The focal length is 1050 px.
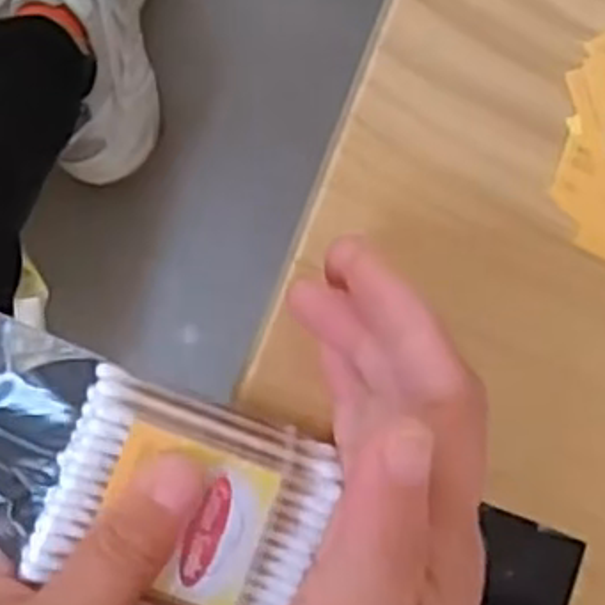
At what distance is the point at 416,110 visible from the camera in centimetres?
31.0

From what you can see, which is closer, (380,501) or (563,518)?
(380,501)

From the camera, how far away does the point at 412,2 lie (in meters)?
0.307

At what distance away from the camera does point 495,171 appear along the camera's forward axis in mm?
316

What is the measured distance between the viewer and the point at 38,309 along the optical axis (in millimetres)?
687

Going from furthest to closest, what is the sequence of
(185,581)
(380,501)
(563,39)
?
(563,39)
(185,581)
(380,501)

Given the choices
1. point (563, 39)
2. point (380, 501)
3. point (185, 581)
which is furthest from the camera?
point (563, 39)

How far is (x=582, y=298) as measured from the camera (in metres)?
0.326

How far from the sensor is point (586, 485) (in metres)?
0.329

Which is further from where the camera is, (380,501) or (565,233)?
(565,233)

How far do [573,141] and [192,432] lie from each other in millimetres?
142

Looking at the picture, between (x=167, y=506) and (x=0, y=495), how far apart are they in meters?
0.044

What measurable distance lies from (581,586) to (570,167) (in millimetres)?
122

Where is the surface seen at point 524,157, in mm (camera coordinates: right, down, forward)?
(65, -43, 318)

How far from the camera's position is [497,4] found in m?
0.314

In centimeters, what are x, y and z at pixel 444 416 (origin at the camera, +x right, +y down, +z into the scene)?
(3.1, 2.5, 24.6)

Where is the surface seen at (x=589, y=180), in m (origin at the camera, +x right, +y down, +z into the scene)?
(0.084, -0.037, 0.323)

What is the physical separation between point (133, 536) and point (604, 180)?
6.76 inches

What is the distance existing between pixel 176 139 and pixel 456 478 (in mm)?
634

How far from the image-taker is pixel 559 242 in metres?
0.322

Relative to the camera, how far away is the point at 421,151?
0.310 metres

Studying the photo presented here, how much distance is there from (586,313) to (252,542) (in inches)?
4.76
